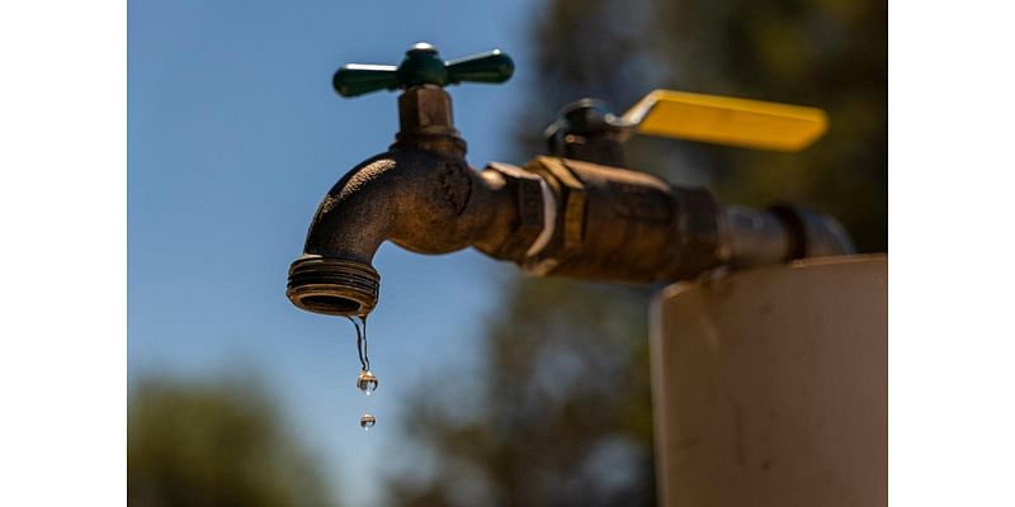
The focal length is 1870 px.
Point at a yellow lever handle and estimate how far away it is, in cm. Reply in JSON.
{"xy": [728, 121], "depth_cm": 75.4}
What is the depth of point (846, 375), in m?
0.67
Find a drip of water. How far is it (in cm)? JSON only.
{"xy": [364, 370], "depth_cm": 58.4}
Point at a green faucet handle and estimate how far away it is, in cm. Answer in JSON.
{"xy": [423, 71], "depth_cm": 64.1}
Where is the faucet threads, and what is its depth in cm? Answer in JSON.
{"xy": [333, 285], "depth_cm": 56.3}
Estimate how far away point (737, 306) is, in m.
0.70
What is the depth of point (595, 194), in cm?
67.6
